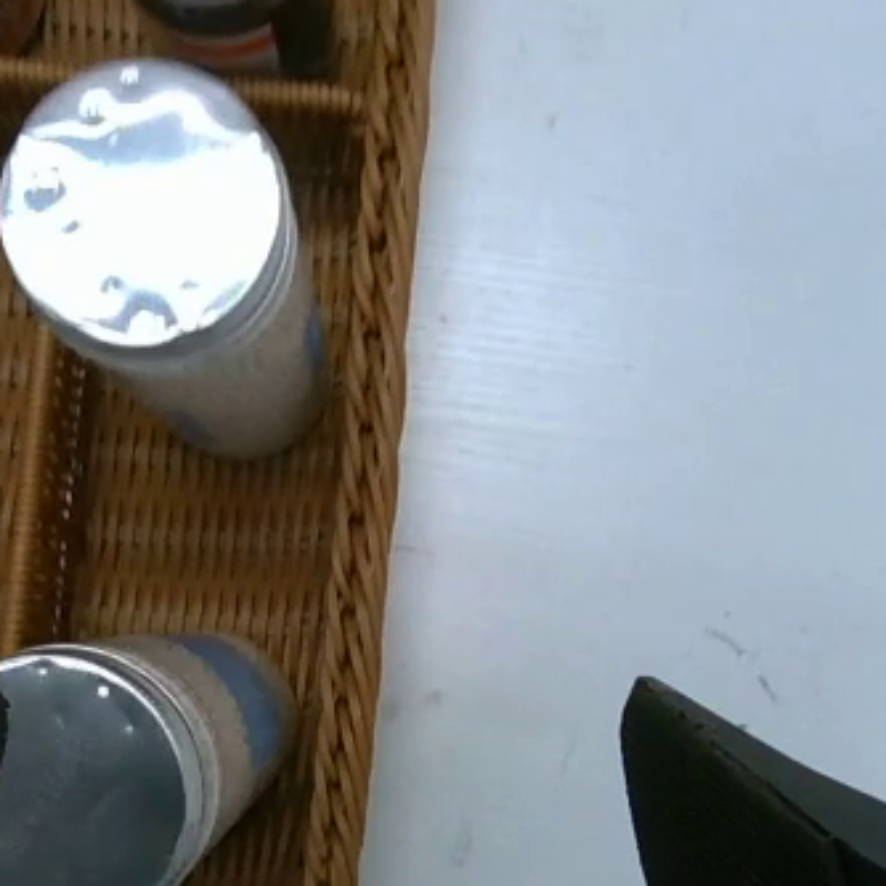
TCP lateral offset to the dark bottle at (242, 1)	Left: 24 millimeters
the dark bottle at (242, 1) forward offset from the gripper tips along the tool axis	209 millimeters
